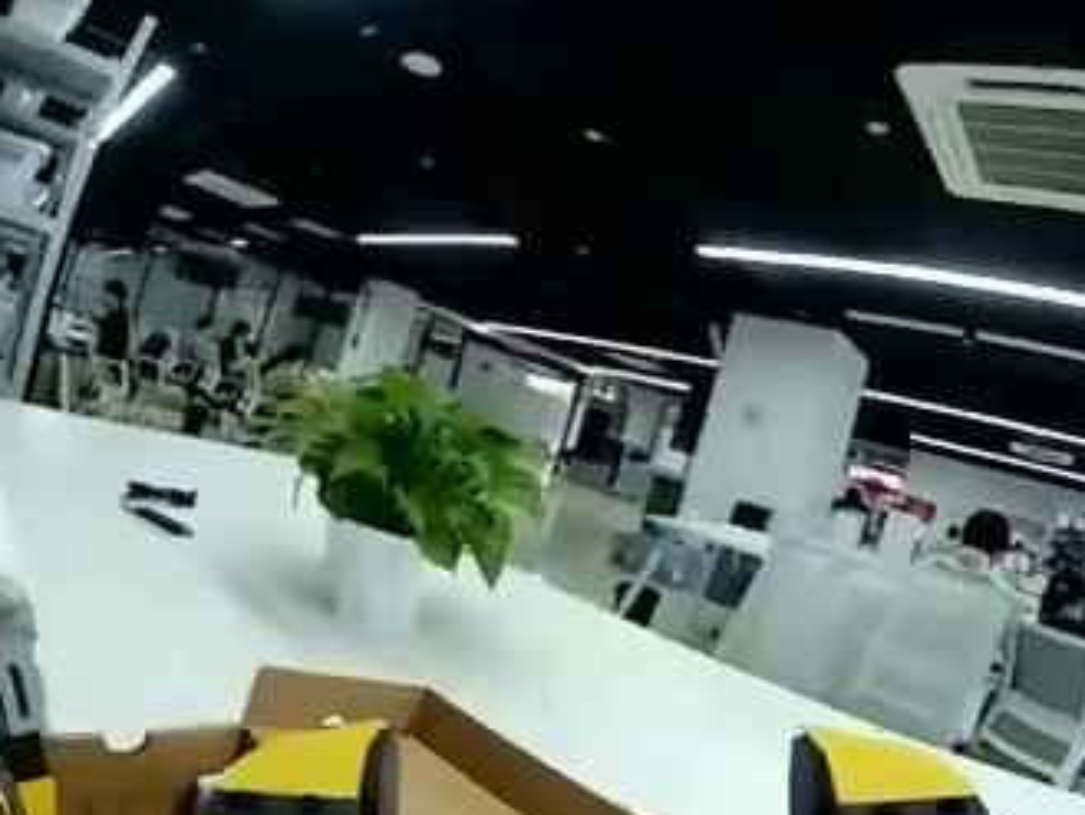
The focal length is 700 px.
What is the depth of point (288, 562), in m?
1.001
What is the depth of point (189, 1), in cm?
277.3
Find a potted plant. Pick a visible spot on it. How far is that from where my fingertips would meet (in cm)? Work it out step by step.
Where the fingertips would meet: at (628, 709), depth ≈ 12.8 cm
Potted plant: at (417, 483), depth ≈ 81.6 cm
Forward = object depth − fingertip depth = 81.6 − 12.8 = 68.8 cm
Right of the fingertips ≈ -19.4 cm
Down from the fingertips ≈ 1.4 cm
Total distance = √(forward² + right² + down²) = √(68.8² + (-19.4)² + 1.4²) = 71.5 cm
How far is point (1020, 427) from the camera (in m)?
4.445
